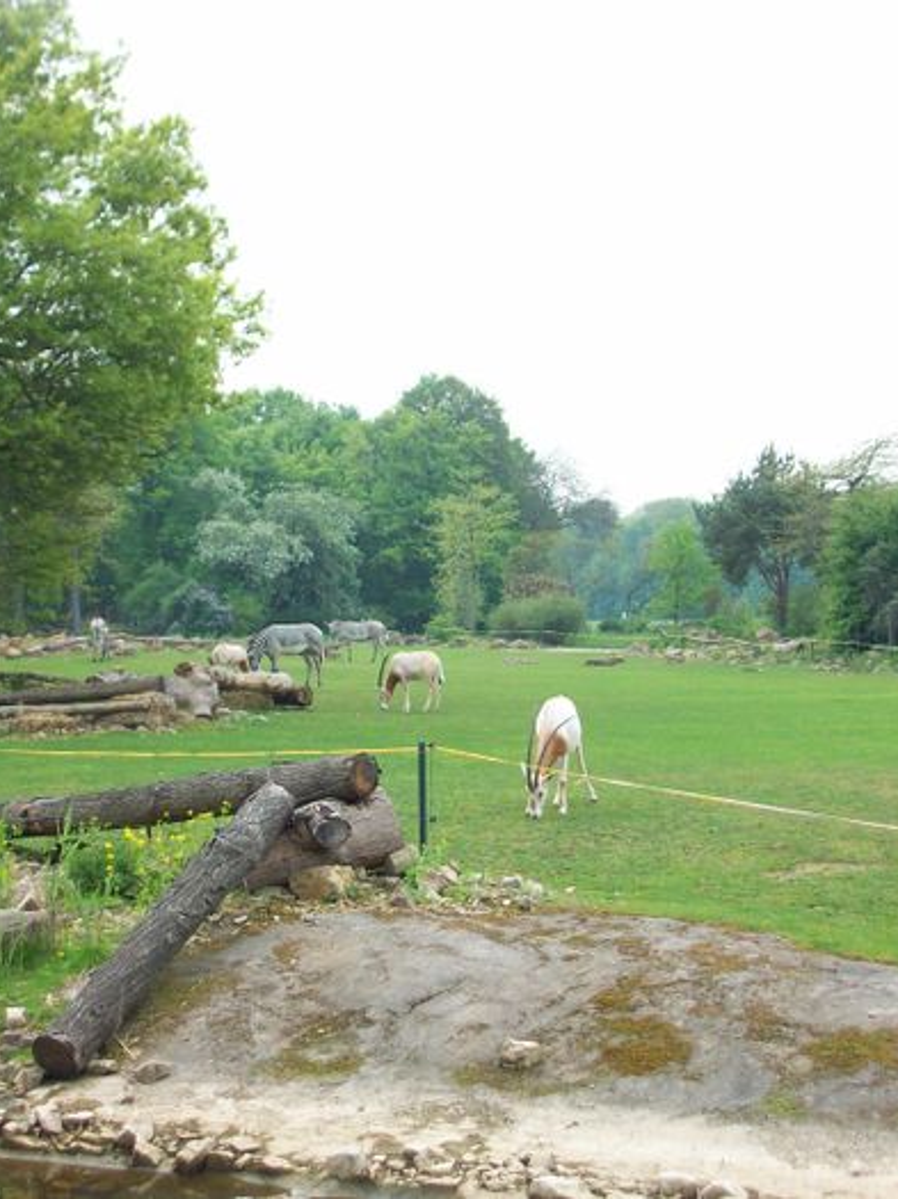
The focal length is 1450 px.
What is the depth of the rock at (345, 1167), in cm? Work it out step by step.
Edges: (324, 1165), (371, 1165)
Actual size ≈ 17.7 cm
Apparent size = 371 − 324 = 47 px
Distance from the camera = focal length × actual size ÷ apparent size = 1450 × 17.7 ÷ 47 = 546.1 cm
